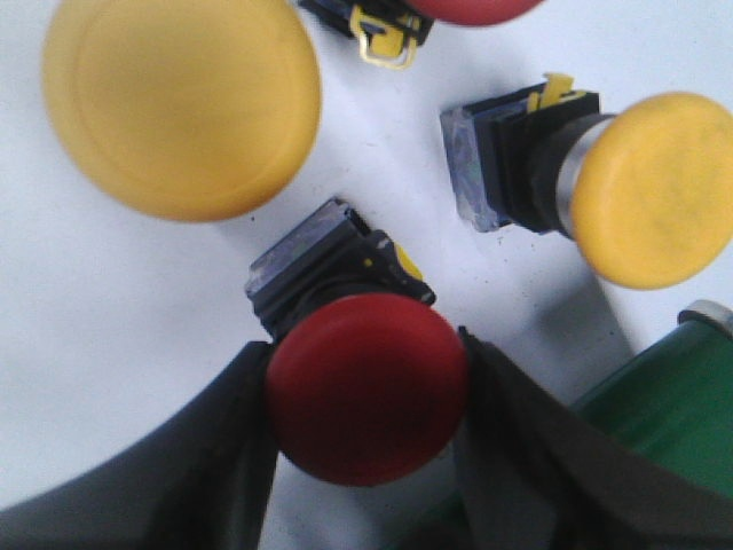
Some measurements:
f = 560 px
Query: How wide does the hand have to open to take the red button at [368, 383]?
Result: 38 mm
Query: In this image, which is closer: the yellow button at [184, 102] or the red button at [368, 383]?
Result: The yellow button
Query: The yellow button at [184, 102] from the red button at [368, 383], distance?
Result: 57 mm
